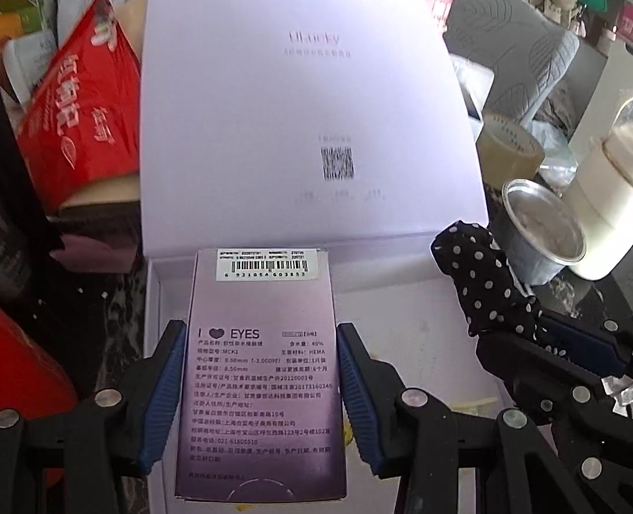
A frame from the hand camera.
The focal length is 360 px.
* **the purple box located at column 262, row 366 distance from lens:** 106 millimeters
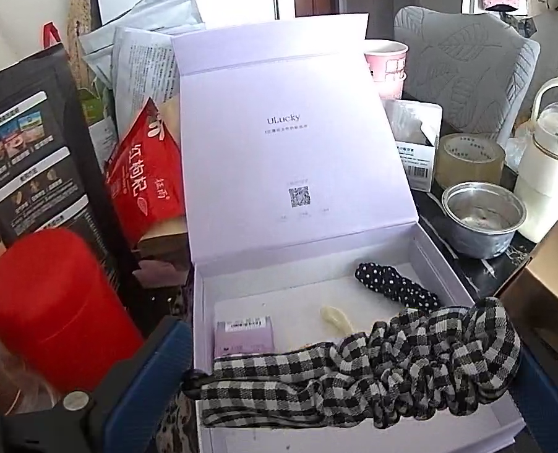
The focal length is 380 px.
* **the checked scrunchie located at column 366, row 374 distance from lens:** 94 millimeters
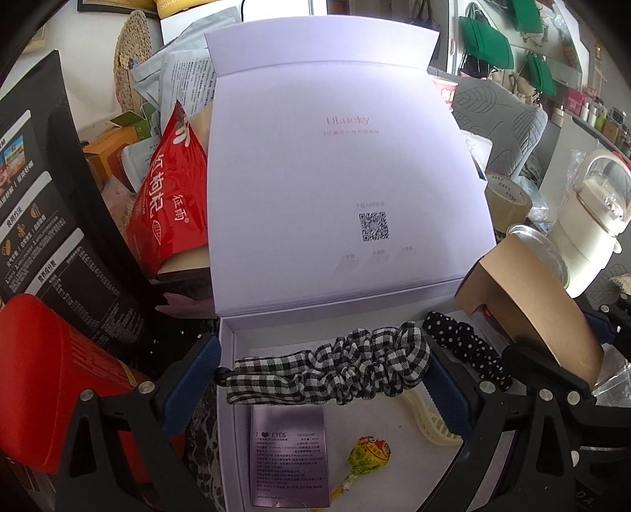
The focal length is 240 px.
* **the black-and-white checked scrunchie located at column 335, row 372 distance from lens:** 93 millimeters
